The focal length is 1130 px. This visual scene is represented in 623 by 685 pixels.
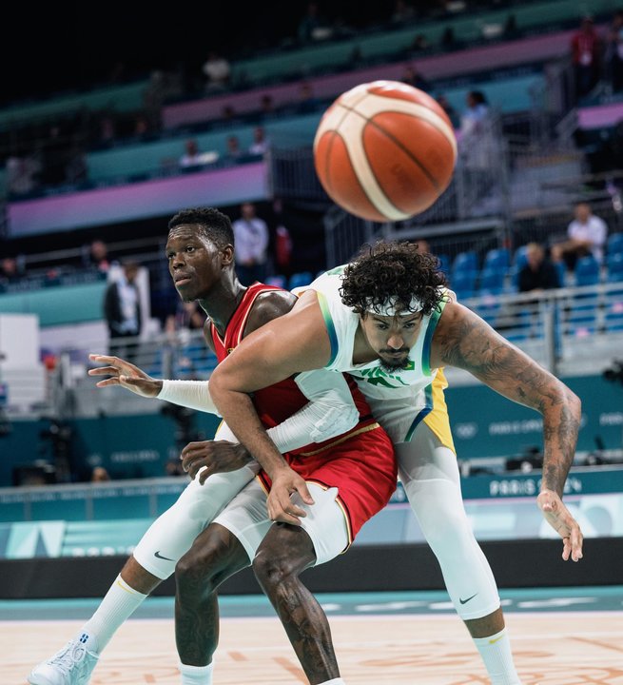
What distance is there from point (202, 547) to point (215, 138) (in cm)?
1714

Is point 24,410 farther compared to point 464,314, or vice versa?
point 24,410

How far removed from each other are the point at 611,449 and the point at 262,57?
560 inches

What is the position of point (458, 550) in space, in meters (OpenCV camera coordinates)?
(0.49, 0.68, 3.72)

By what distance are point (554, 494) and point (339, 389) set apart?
807 millimetres

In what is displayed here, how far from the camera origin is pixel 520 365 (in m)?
3.65

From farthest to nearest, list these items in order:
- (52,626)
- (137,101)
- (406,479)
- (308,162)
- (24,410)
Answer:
(137,101), (308,162), (24,410), (52,626), (406,479)

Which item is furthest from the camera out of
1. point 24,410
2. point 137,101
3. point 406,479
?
point 137,101

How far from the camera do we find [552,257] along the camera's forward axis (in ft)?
43.3

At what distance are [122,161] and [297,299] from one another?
17.3 metres

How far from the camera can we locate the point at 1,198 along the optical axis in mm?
21312

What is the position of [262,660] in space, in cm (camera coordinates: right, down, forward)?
(-24, 154, 548)

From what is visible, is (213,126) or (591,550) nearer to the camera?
(591,550)

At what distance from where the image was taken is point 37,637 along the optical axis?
6.59 meters

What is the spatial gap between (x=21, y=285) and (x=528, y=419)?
30.5 feet

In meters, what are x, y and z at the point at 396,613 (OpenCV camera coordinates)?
(0.54, 1.71, 7.16)

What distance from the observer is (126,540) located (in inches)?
350

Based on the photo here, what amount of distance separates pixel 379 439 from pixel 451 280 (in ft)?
30.8

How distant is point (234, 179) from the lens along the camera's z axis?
18484 mm

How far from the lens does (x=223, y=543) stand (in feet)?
12.2

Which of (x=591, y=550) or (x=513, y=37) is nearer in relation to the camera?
(x=591, y=550)

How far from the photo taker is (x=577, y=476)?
25.8 feet

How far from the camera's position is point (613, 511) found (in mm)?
7742
